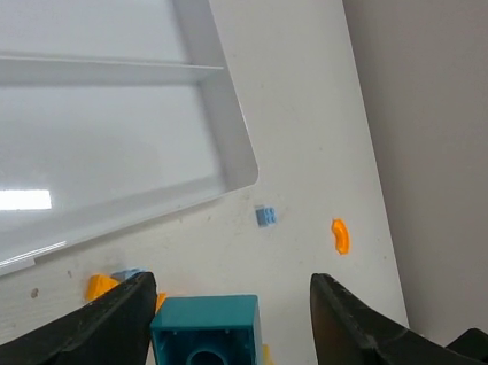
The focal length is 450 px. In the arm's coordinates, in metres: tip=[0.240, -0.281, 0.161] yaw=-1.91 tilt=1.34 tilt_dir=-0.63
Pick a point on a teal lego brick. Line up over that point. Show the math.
Teal lego brick: pixel (206, 336)
Going straight down, the gripper lands at: (22, 320)
Error right in the image ≈ -0.011 m (measured in the arm's xy plane; from this camera angle, the point appears right of the landing spot)
Error up in the image ≈ -0.018 m
Image right, in the arm's axes = (cos(yaw), sin(yaw)) = (cos(-1.91), sin(-1.91)) = (-0.333, -0.943)
Image up, in the arm's axes = (-sin(yaw), cos(yaw)) = (0.943, -0.333)
Move = error right × image right + error up × image up = -0.011 × (-0.333, -0.943) + (-0.018) × (0.943, -0.333) = (-0.013, 0.016) m
Goal = tip + move = (0.240, -0.281) + (-0.013, 0.016) = (0.227, -0.265) m
Length of the move = √((-0.013)² + 0.016²) = 0.021 m
Already lined up (within 0.02 m)? 0.021 ≥ 0.02, so no
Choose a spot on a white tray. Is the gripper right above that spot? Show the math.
White tray: pixel (63, 111)
Going straight down, the gripper lands at: (22, 320)
Error right in the image ≈ 0.003 m
Error up in the image ≈ 0.132 m
Image right, in the arm's axes = (cos(yaw), sin(yaw)) = (cos(-1.91), sin(-1.91)) = (-0.333, -0.943)
Image up, in the arm's axes = (-sin(yaw), cos(yaw)) = (0.943, -0.333)
Move = error right × image right + error up × image up = 0.003 × (-0.333, -0.943) + 0.132 × (0.943, -0.333) = (0.123, -0.047) m
Goal = tip + move = (0.240, -0.281) + (0.123, -0.047) = (0.363, -0.328) m
Length of the move = √(0.123² + (-0.047)²) = 0.132 m
Lined up (within 0.02 m)? 0.132 ≥ 0.02, so no
